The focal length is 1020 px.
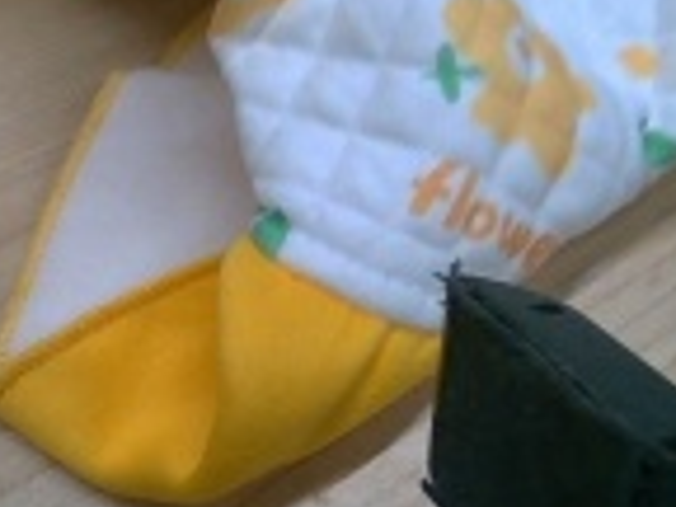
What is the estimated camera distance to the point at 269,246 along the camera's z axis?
0.146 m

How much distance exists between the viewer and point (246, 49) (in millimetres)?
158

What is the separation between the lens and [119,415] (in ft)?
0.477

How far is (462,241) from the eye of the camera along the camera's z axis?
0.502 ft

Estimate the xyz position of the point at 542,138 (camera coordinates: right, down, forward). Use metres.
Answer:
(0.028, -0.016, 0.159)

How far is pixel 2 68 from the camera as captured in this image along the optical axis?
0.621 feet

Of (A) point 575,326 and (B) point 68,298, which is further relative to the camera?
(B) point 68,298

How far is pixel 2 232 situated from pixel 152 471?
54 millimetres

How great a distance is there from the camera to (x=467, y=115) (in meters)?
0.155

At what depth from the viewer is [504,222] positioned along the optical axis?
6.19 inches

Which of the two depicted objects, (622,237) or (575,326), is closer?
(575,326)

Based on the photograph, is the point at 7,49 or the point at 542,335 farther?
the point at 7,49

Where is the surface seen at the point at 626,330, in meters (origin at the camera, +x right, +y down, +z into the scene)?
(0.045, 0.013, 0.179)

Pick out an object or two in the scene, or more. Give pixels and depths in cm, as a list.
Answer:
- yellow cuff (194, 387): 14.8 cm

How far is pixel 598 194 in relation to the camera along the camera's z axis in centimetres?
16.7

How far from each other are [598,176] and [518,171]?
15 mm

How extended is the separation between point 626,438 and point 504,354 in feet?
0.058

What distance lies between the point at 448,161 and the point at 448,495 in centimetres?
6.2
